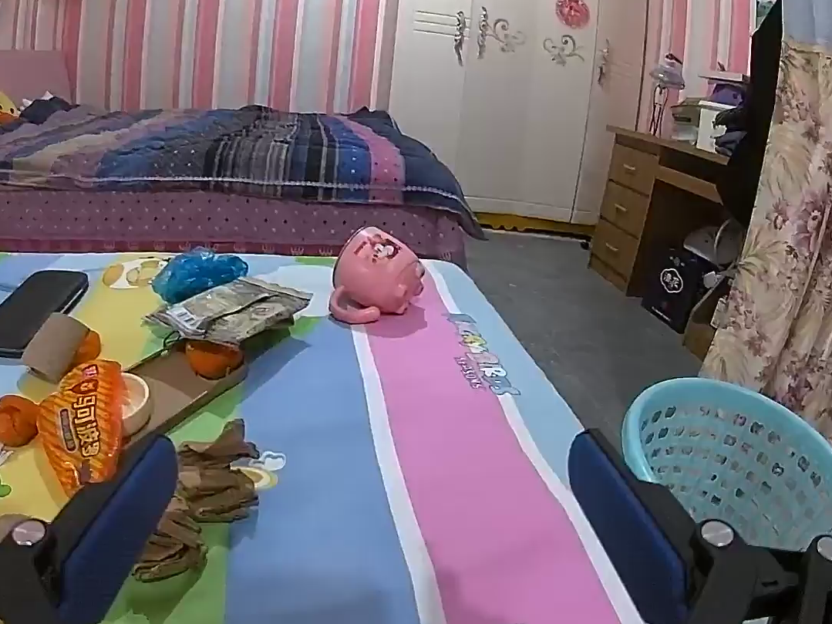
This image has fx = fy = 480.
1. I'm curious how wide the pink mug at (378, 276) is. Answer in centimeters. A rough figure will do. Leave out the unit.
8
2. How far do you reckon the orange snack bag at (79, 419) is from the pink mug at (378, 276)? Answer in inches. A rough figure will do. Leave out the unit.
12
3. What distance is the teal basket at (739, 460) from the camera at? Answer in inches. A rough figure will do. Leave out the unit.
14
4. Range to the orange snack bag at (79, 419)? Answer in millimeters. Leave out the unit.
261
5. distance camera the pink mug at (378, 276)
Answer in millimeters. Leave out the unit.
459
